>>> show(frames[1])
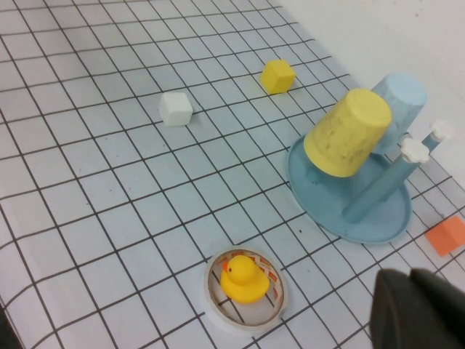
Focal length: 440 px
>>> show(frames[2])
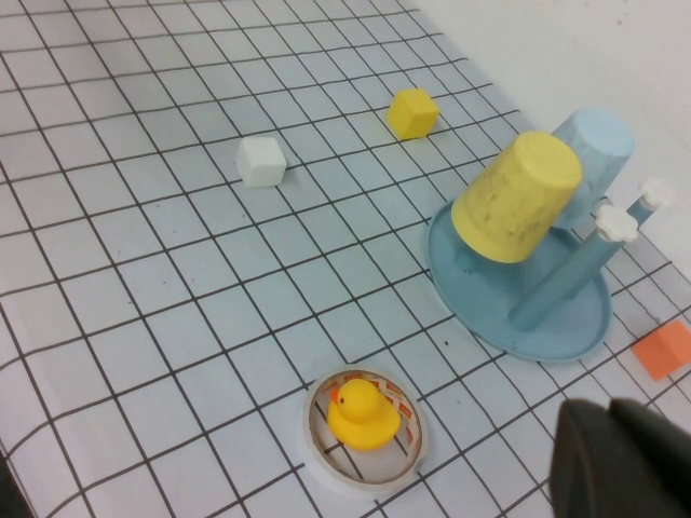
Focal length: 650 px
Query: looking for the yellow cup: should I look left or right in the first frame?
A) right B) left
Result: A) right
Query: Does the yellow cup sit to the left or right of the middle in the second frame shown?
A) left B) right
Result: B) right
